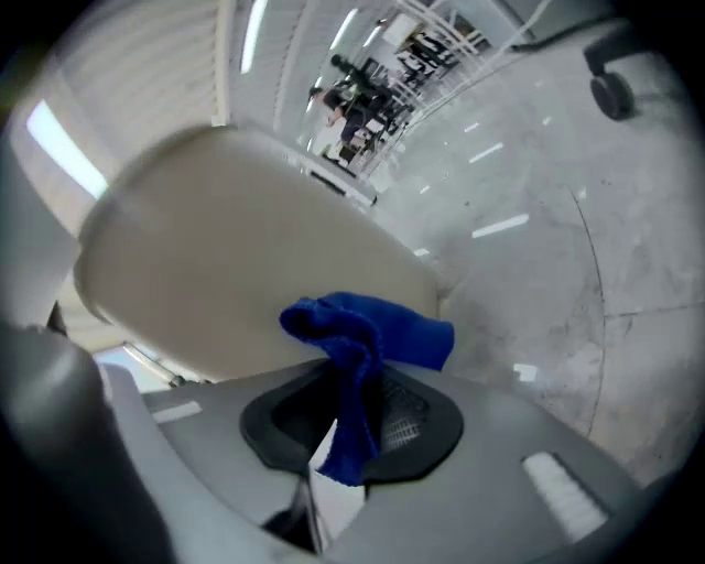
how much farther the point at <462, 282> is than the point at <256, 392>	14.6 centimetres
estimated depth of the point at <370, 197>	73.0 centimetres
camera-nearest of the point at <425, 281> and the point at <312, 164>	the point at <425, 281>
